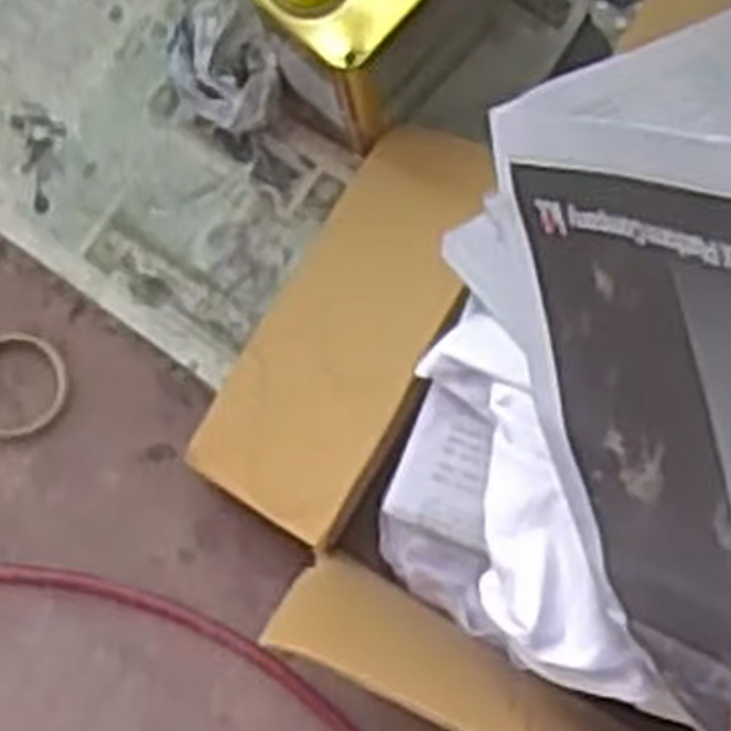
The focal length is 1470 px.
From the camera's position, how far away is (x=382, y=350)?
3.364ft

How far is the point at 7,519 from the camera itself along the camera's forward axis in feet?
3.98

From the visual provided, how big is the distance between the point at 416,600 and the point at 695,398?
469mm

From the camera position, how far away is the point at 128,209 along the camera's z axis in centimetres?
122.4

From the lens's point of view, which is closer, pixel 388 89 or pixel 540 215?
pixel 540 215

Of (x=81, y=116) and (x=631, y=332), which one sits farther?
(x=81, y=116)

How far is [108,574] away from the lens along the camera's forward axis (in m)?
1.20

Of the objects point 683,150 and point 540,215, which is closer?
point 683,150

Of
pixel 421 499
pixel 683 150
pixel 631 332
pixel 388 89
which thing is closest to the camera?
pixel 683 150

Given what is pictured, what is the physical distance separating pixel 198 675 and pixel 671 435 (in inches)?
24.45

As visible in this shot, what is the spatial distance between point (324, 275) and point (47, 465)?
0.989 ft

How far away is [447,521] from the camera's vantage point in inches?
36.56

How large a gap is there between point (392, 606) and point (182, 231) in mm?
384

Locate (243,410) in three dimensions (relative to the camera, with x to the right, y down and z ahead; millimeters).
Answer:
(-91, 33, 1091)

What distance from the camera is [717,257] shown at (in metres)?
0.56

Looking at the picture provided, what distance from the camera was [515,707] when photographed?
3.032ft

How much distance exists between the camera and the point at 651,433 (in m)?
0.68

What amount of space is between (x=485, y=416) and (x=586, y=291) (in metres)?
0.24

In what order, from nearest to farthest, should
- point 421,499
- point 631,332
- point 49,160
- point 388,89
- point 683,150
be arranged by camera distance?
point 683,150, point 631,332, point 421,499, point 388,89, point 49,160

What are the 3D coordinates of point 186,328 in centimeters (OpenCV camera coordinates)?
(-14.7, -3.1, 120.8)

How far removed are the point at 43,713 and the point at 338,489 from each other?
1.144 feet

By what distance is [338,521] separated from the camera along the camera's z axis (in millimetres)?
1038

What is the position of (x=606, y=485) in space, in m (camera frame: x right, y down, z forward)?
(0.120, 0.059, 0.734)
